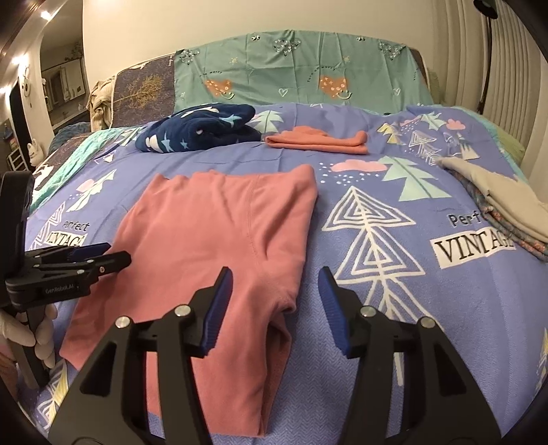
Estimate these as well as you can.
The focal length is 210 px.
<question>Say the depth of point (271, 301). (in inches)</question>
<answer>5.3 inches</answer>
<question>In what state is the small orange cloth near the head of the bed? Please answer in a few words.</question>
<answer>Folded and lying flat</answer>
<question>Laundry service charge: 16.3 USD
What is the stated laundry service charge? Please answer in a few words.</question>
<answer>16.3 USD</answer>
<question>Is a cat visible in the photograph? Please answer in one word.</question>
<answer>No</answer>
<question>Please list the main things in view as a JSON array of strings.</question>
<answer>["bed", "blue-purple patterned bedding", "pink cloth", "navy cloth with stars", "orange cloth", "beige cloth", "green patterned fabric", "curtain", "black robotic grippers"]</answer>
